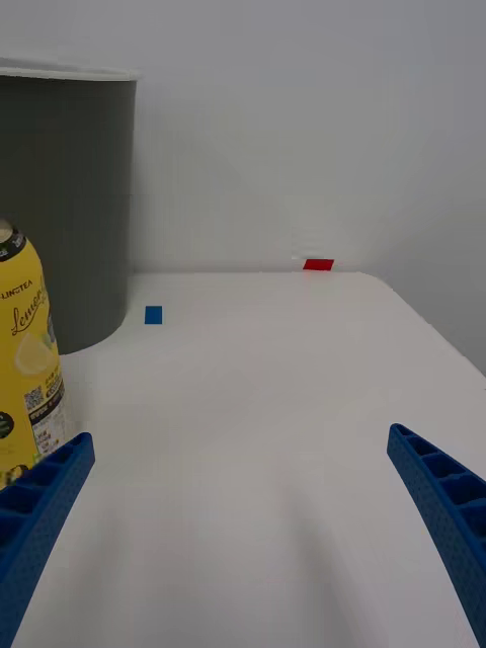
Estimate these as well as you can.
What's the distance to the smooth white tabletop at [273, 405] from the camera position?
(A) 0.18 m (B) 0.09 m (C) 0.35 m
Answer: C
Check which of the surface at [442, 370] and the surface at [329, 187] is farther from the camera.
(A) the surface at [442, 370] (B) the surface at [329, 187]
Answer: B
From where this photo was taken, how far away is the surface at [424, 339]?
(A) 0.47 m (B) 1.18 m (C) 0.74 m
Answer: A
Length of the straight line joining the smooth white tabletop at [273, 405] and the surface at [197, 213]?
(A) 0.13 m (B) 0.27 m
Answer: B
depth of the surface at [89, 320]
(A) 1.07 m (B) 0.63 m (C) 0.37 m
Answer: C
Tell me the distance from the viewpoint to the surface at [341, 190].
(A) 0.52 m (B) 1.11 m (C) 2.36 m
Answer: A
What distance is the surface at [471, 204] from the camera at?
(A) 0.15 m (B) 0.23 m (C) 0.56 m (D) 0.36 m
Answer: C
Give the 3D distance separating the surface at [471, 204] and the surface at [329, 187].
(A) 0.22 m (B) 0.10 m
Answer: A
